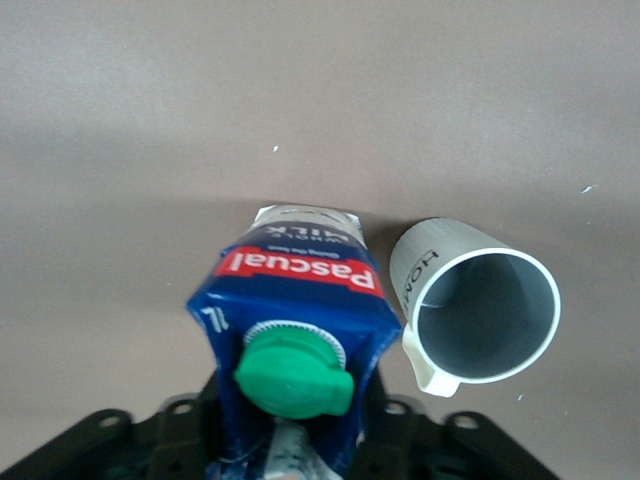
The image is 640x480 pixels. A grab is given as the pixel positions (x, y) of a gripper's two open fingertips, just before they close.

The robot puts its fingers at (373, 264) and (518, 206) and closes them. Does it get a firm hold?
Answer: No

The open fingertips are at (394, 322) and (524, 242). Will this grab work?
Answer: Yes

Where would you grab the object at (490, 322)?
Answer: [[394, 305], [486, 228]]

